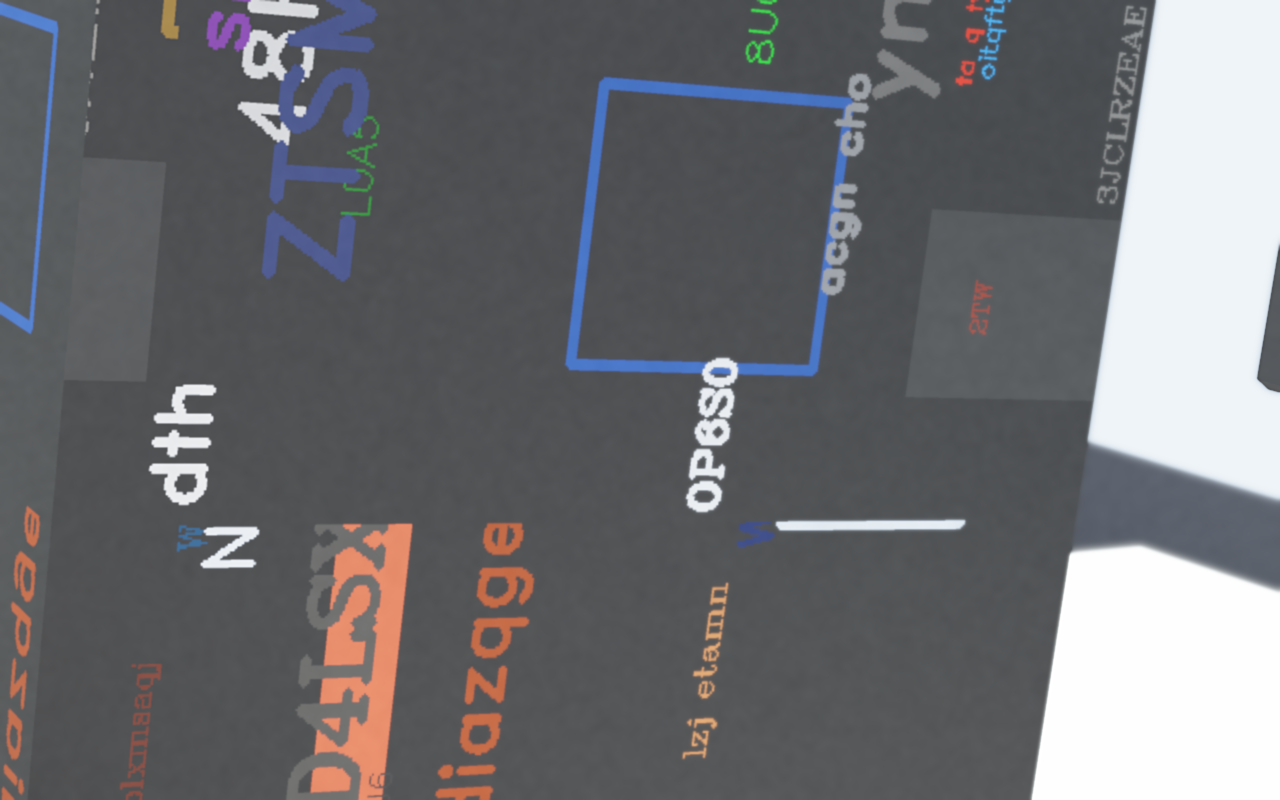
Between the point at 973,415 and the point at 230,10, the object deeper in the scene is the point at 973,415.
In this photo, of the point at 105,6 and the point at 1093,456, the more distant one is the point at 1093,456.
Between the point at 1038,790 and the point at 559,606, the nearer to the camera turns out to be the point at 559,606.
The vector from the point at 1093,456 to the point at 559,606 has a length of 215.3 inches.
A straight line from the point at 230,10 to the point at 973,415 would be 5.3 inches long.
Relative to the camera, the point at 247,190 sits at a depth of 14.0 inches.
